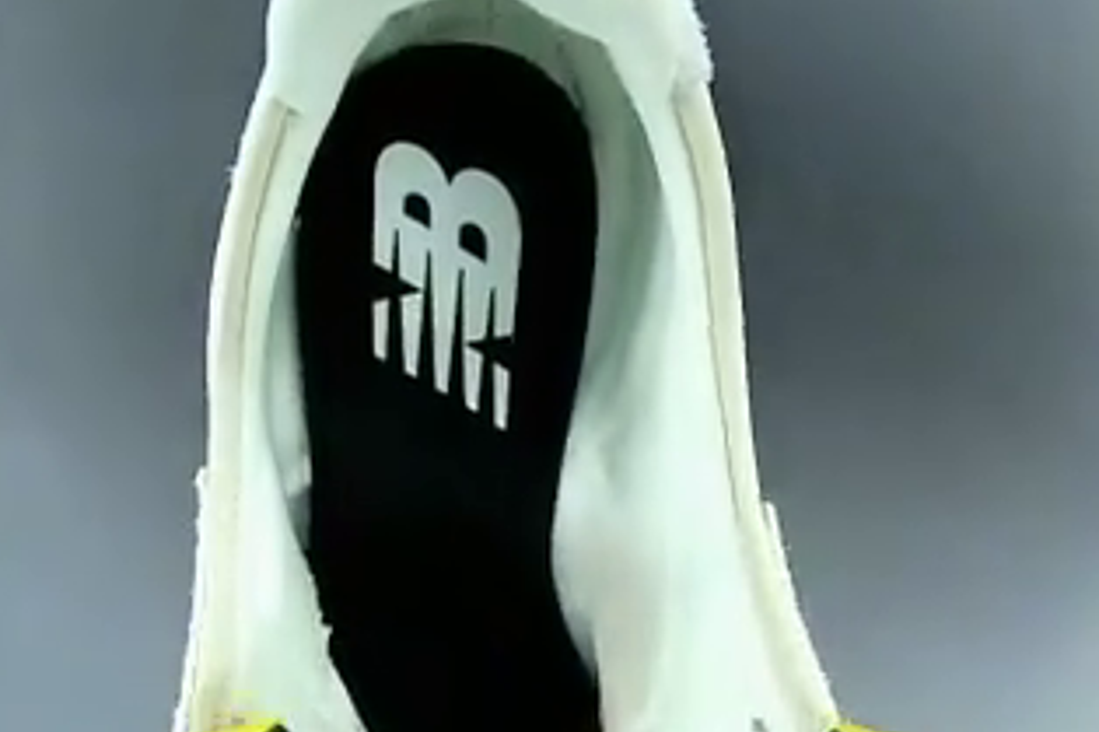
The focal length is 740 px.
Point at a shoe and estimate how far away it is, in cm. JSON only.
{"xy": [491, 558], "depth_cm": 16.6}
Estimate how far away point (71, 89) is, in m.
0.156
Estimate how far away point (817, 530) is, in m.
0.217
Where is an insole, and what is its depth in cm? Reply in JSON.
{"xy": [446, 218], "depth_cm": 13.8}
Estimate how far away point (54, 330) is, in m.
0.181
